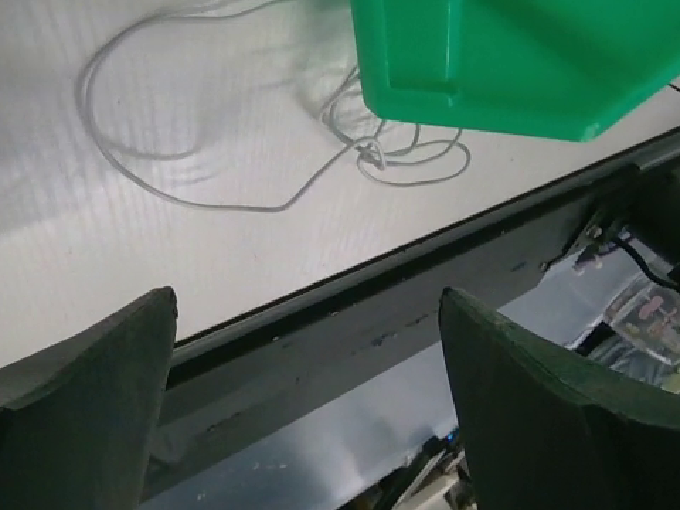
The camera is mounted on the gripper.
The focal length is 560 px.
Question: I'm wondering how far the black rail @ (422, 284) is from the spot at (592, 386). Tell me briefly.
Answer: ~296 millimetres

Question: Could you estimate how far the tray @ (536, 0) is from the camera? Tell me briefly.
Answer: Roughly 174 millimetres.

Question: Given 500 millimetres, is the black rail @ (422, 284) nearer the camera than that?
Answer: yes

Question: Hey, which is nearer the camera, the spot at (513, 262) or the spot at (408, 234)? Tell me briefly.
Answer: the spot at (408, 234)

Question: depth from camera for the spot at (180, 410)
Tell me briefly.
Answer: It's about 303 millimetres away.

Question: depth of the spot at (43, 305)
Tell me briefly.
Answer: Looks like 192 millimetres.

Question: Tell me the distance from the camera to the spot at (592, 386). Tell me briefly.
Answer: Somewhere near 85 millimetres.

